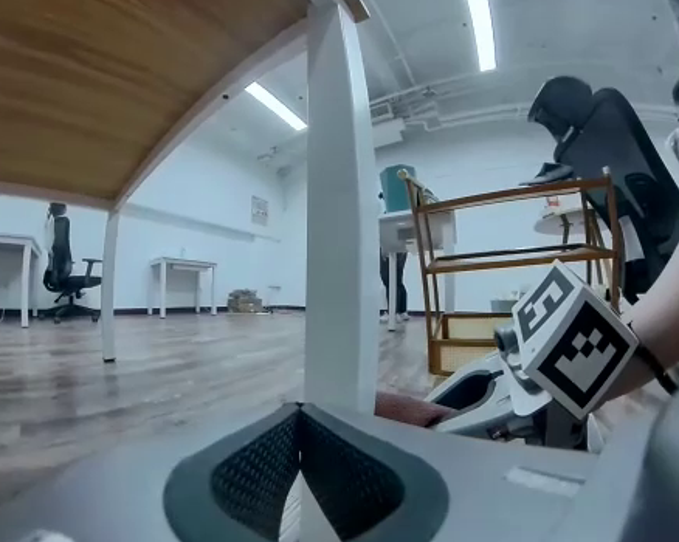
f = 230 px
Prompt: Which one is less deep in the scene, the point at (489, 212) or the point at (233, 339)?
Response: The point at (233, 339)

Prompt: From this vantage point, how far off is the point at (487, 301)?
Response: ~10.3 feet

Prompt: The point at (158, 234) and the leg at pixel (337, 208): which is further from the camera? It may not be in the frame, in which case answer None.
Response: The point at (158, 234)

